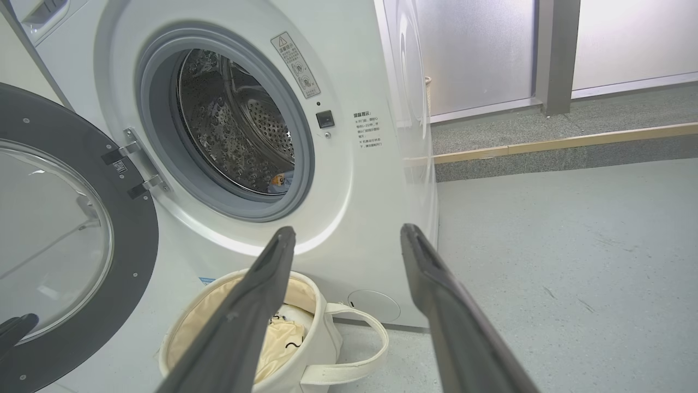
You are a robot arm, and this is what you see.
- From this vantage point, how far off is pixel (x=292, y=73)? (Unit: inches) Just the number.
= 13.7
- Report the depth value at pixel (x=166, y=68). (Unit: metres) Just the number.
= 0.429
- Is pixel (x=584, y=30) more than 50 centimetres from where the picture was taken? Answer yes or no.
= Yes.
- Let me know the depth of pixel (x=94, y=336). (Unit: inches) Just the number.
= 17.0
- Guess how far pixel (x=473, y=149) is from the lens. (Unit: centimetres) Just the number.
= 96.5
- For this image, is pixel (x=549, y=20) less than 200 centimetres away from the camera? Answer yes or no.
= Yes.
